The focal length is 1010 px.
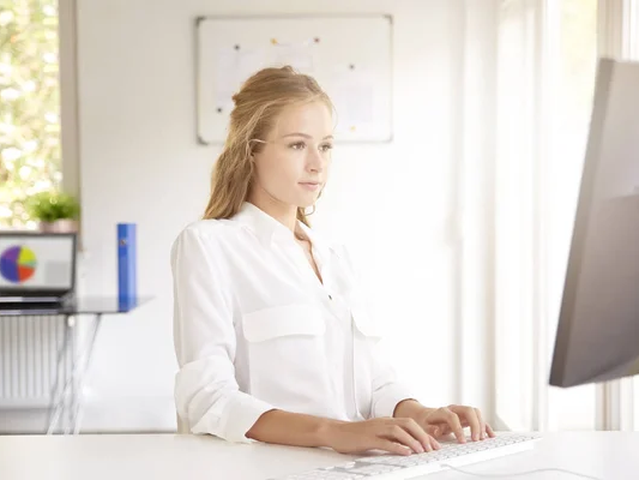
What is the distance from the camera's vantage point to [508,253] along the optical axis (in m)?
4.54

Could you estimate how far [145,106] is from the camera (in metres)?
5.06

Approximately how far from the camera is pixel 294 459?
4.36ft

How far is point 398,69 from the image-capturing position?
499cm

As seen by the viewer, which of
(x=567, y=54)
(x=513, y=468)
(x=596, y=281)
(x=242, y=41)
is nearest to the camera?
(x=596, y=281)

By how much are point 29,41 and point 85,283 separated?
1300 mm

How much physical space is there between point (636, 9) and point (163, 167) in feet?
9.43

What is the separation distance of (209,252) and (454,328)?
3.52m

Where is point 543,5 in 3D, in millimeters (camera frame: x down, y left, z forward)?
(-921, -881, 3975)

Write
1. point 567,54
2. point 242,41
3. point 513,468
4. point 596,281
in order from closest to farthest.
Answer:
1. point 596,281
2. point 513,468
3. point 567,54
4. point 242,41

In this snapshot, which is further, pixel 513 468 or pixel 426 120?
pixel 426 120

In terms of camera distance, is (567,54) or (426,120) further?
(426,120)

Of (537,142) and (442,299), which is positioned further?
(442,299)

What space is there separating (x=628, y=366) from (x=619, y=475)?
0.82ft

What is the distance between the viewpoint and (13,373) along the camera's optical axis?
16.6 ft

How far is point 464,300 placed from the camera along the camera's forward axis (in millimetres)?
4942

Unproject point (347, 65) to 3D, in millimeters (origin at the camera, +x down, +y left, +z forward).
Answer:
(-859, -136, 4978)

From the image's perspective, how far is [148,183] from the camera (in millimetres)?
5073

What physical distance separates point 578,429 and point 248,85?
2294mm

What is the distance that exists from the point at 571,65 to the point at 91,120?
251 cm

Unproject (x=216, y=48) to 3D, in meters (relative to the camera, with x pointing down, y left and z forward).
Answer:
(-0.94, 0.51, 4.99)

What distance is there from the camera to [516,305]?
14.7ft

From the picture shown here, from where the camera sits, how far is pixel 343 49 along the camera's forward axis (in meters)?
4.98
